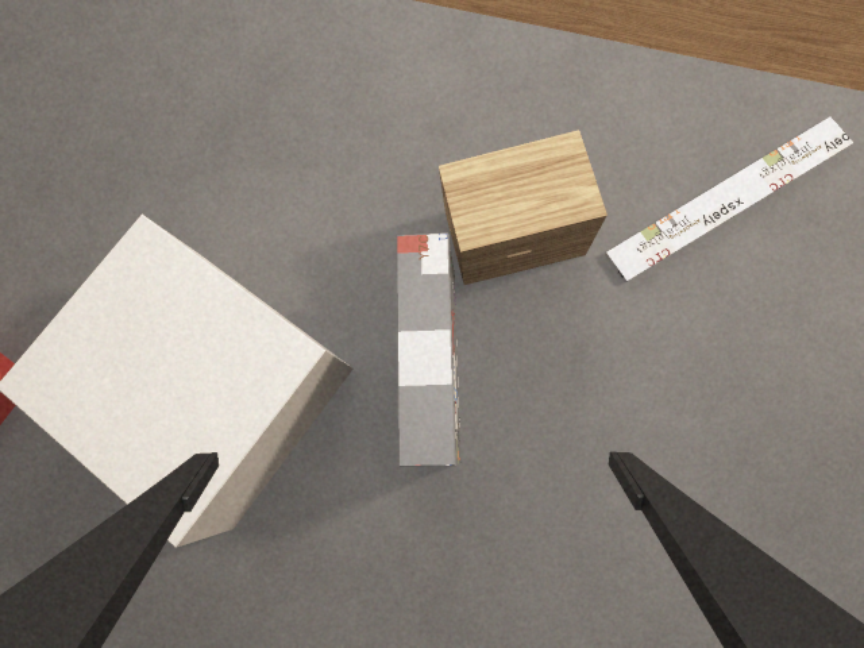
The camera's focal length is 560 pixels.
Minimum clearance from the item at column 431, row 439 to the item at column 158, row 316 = 4.3 cm
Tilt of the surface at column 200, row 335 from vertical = 90 degrees
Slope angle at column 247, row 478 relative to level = 90 degrees
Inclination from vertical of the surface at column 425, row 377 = 90 degrees
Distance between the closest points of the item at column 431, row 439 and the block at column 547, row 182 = 0.5 cm
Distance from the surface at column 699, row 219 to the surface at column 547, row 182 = 13.1 cm
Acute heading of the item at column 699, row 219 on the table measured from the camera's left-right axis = 31 degrees
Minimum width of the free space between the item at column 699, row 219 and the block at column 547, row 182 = 1.4 cm
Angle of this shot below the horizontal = 77 degrees
